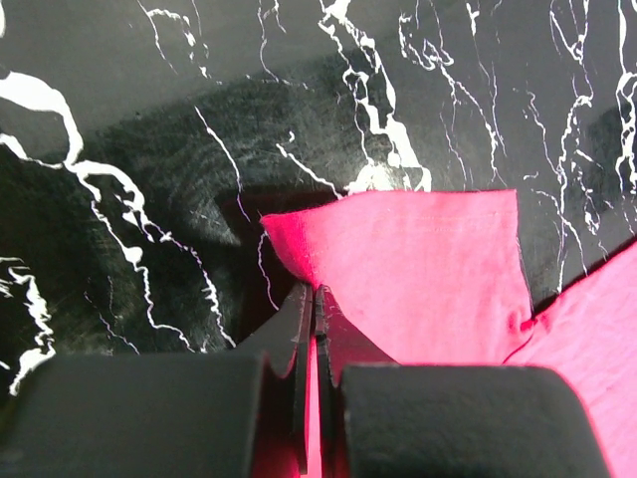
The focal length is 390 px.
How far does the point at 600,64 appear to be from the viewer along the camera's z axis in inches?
10.14

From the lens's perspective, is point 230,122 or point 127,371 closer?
point 127,371

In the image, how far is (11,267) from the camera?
14.7cm

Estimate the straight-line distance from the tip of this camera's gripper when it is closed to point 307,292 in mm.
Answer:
18

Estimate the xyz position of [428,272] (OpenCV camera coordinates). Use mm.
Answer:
(61, 17, 219)

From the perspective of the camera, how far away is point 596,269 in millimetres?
287

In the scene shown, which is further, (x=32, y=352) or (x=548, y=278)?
(x=548, y=278)

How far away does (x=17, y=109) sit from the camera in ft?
0.463

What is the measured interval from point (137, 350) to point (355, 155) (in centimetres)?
13.7

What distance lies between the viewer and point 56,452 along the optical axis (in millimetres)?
30

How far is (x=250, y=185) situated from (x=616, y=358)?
1.061ft

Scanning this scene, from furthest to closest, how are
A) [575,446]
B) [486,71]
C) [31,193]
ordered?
[486,71]
[31,193]
[575,446]

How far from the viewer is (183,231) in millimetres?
170

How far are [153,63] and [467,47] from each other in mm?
164

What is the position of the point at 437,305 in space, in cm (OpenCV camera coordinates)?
(6.8, 3.6, 22.4)

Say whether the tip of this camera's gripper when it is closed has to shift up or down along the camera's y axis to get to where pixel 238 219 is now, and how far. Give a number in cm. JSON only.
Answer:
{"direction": "up", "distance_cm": 3.0}

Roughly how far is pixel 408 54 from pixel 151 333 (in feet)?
0.610

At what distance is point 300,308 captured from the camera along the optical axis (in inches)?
4.46

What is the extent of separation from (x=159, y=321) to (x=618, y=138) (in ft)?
1.061

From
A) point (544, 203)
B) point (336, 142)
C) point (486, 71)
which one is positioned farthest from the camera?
point (544, 203)

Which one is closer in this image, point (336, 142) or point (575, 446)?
point (575, 446)

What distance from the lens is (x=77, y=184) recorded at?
0.499 feet

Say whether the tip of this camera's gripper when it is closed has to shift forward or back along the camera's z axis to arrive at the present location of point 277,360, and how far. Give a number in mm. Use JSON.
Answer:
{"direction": "back", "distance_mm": 73}

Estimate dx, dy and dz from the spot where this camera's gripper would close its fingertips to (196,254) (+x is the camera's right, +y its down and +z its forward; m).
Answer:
(-0.053, -0.014, 0.024)

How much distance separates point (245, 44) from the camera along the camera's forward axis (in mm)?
169

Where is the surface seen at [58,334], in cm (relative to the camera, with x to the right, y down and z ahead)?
(-10.7, 3.7, 15.7)

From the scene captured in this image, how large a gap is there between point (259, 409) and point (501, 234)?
232 millimetres
